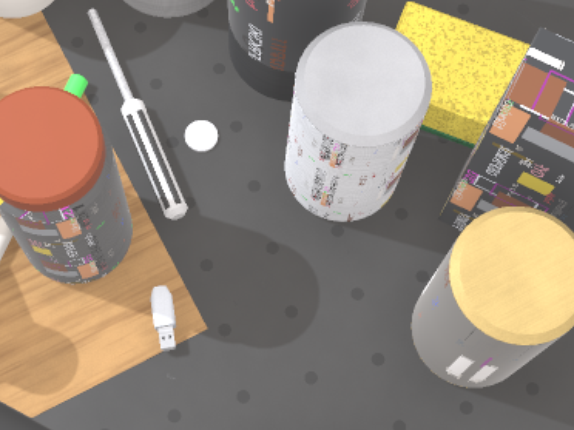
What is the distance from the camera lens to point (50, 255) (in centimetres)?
56.6

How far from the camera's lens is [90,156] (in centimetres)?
50.3

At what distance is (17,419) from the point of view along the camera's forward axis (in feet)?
1.614

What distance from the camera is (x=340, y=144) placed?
53.3 cm

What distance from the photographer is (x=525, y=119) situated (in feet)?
1.623

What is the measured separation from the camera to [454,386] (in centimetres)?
61.7

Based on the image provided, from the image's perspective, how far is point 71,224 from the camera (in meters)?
0.525

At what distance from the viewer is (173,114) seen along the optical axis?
2.164 feet

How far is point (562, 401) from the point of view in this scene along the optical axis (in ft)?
2.023
